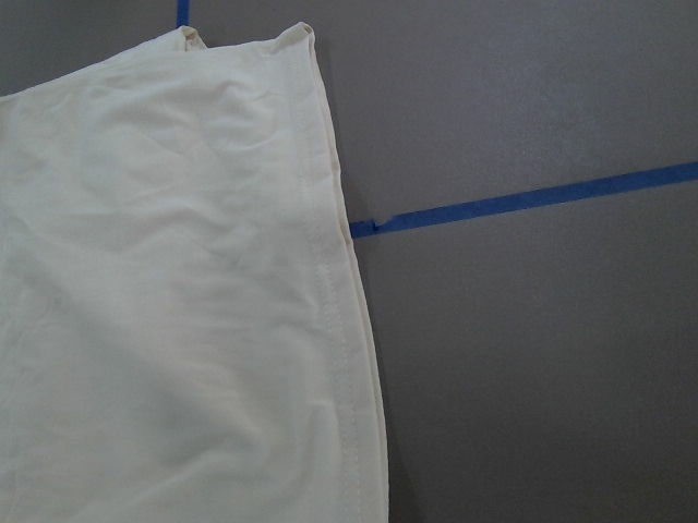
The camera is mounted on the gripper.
Q1. For this image, is pixel (x=163, y=355) less than 10 cm away from the camera? Write 1 for yes and 0 for no.
A1. 0

Q2. Identify the one closer to the camera: pixel (x=445, y=63) or pixel (x=74, y=36).
A2. pixel (x=445, y=63)

Q3. What is the distance between the camera and pixel (x=88, y=399)?
A3. 28.0 cm

Q4. how far pixel (x=254, y=74) from pixel (x=88, y=399)
A4. 23.3 cm

Q5. Which sits in front relative to the camera, pixel (x=492, y=86) or pixel (x=254, y=74)?
A5. pixel (x=492, y=86)

Q6. From the camera, how far is pixel (x=556, y=78)?
A6. 29.8 cm

Q7. what is distance between pixel (x=163, y=355) and pixel (x=74, y=36)
A7. 30.1 cm

